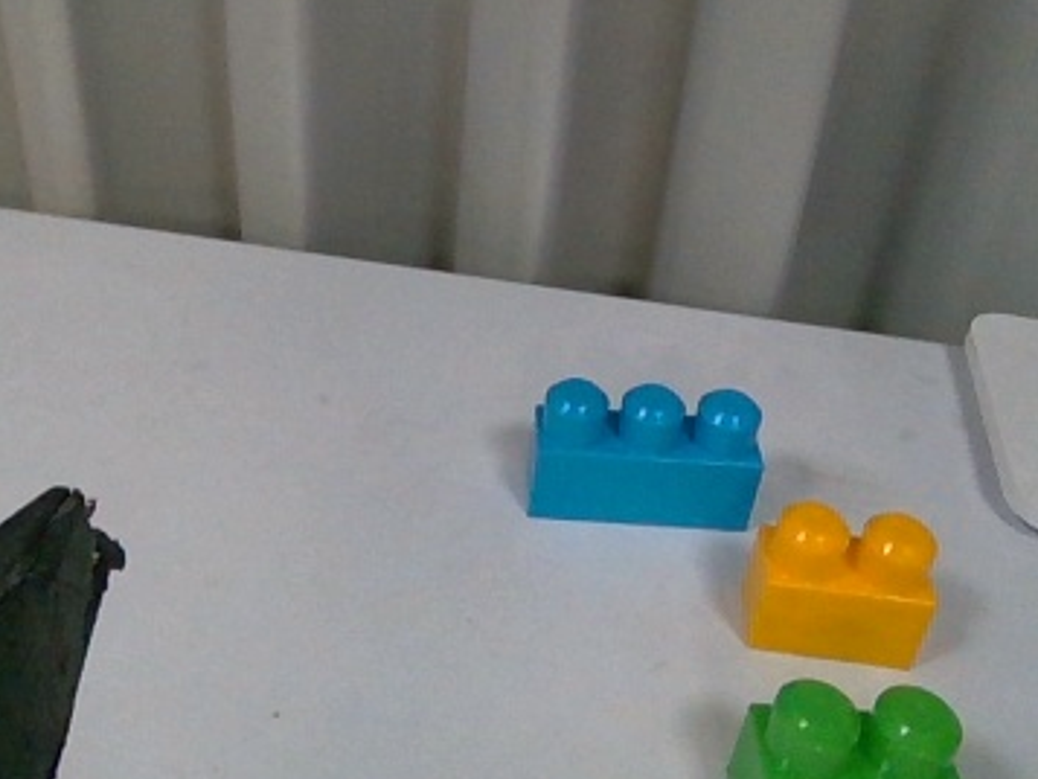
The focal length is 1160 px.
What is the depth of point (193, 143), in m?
0.731
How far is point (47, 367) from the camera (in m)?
0.586
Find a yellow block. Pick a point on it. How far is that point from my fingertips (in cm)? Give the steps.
Where the fingertips would meet: pixel (572, 526), depth ≈ 10.2 cm
Yellow block: pixel (847, 597), depth ≈ 43.1 cm
Forward = object depth - fingertip depth = 43.1 - 10.2 = 32.9 cm
Right of the fingertips ≈ 13.6 cm
Down from the fingertips ≈ 8.6 cm
Distance = √(forward² + right² + down²) = √(32.9² + 13.6² + 8.6²) = 36.6 cm
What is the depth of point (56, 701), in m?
0.091
